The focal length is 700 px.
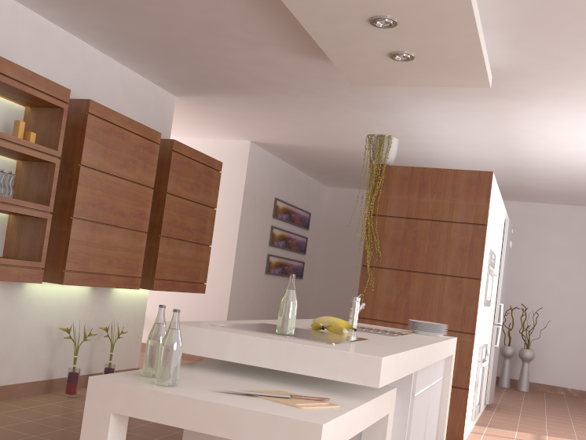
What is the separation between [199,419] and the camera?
6.31 ft

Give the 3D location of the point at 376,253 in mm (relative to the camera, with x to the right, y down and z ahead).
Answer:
(644, 258, 5381)

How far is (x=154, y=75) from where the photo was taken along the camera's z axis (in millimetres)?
5587

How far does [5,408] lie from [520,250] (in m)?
7.24

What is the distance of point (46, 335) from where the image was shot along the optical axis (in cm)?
481

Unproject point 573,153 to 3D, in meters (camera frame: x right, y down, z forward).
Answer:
(2.56, -0.60, 6.45)

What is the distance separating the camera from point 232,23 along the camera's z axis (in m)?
4.21

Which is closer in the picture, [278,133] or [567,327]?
[278,133]

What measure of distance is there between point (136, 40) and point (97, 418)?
10.9 ft

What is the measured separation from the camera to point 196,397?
6.42ft

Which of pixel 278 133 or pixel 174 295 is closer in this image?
pixel 278 133

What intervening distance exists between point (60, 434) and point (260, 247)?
4679 mm

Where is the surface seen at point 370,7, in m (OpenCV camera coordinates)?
(0.37, -1.02, 3.39)

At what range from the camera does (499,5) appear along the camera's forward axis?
3515mm

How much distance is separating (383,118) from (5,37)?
3114mm

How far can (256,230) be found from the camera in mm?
8152

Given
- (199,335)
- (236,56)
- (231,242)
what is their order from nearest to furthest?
1. (199,335)
2. (236,56)
3. (231,242)

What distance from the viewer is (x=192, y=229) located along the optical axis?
5.89 metres

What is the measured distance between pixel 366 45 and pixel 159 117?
2573 mm

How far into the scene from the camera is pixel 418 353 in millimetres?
2922

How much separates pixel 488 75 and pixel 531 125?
168cm

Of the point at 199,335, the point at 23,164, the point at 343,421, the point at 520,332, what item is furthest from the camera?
the point at 520,332
